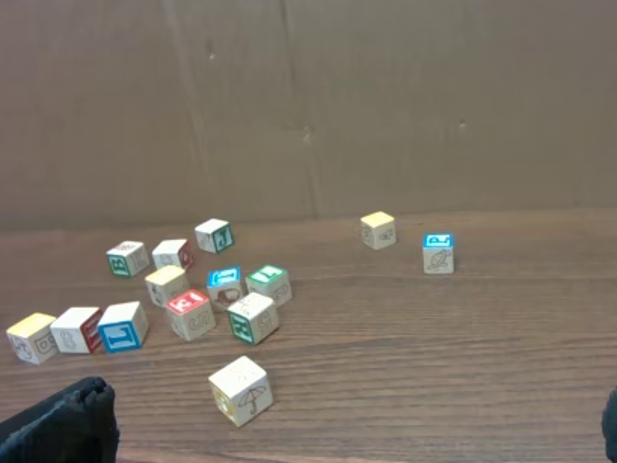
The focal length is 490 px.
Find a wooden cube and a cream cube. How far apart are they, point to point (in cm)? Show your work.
Wooden cube: at (29, 334), depth ≈ 41.9 cm
Cream cube: at (166, 281), depth ≈ 47.9 cm
Gap across the image ≈ 10.3 cm
Depth gap = 47.9 − 41.9 = 6.0 cm
Straight-line distance = √(gap across the image² + depth gap²) = √(10.3² + 6.0²) = 11.9 cm
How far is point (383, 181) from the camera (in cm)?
63.0
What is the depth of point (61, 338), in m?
0.430
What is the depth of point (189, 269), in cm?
56.4
